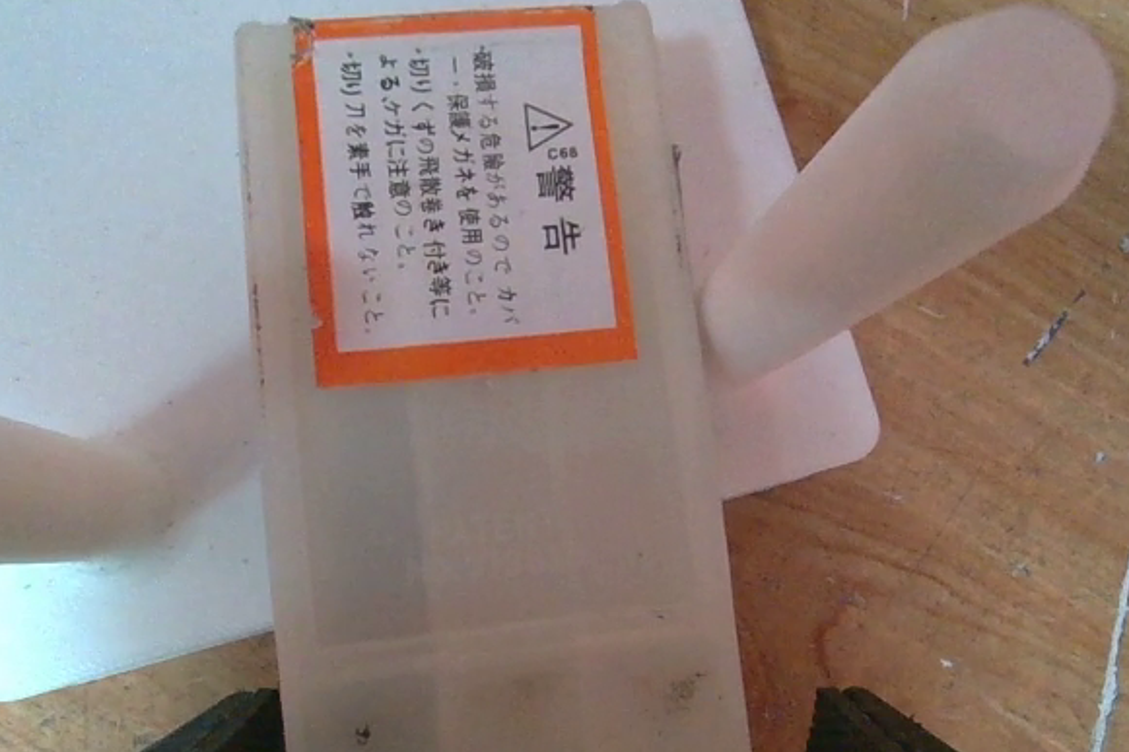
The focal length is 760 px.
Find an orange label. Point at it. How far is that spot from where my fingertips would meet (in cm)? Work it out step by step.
Where the fingertips would meet: pixel (547, 728), depth ≈ 9.5 cm
Orange label: pixel (465, 239), depth ≈ 8.2 cm
Forward = object depth − fingertip depth = 8.2 − 9.5 = -1.3 cm
Right of the fingertips ≈ -0.9 cm
Down from the fingertips ≈ -5.8 cm
Straight-line distance = √(forward² + right² + down²) = √((-1.3)² + (-0.9)² + (-5.8)²) = 6.0 cm
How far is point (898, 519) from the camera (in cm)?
11.8
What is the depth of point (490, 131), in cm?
8.4
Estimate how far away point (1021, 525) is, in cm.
11.9
